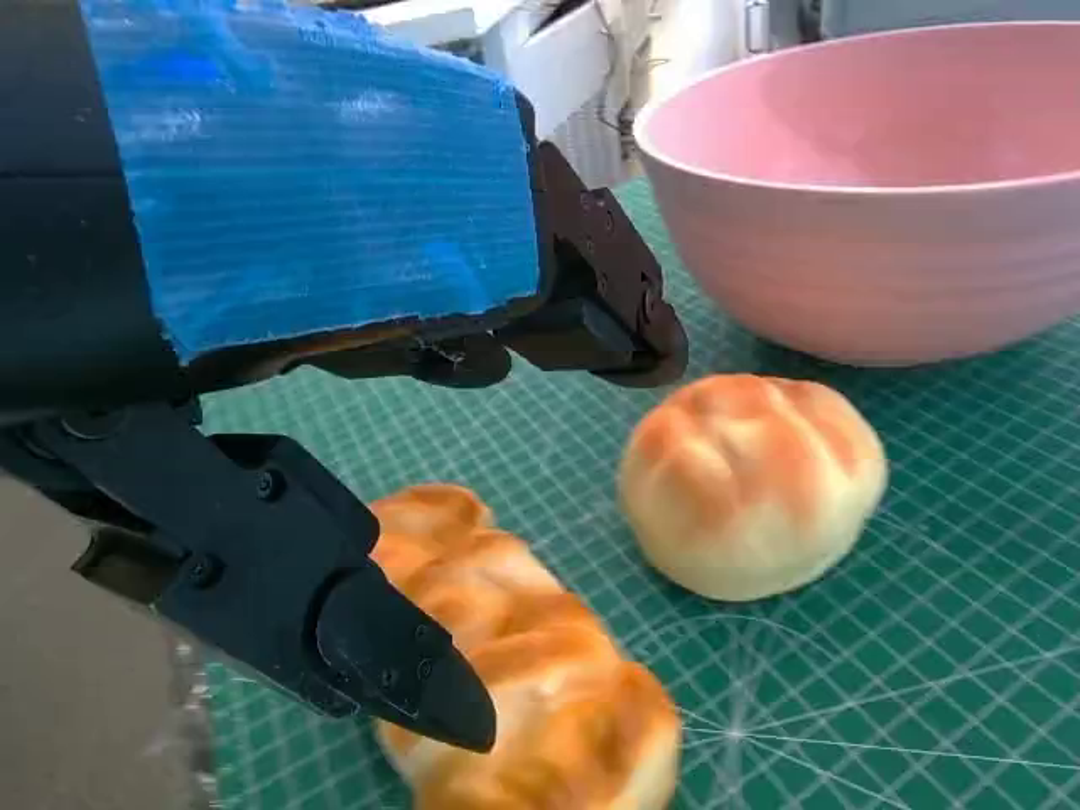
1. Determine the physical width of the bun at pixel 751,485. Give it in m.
Close to 0.079 m.
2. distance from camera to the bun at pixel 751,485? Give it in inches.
Roughly 7.1 in.
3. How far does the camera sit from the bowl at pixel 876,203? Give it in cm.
It's 18.2 cm away.
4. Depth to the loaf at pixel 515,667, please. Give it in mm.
Looks like 144 mm.
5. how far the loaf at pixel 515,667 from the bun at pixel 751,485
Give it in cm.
Straight line: 8.1 cm.
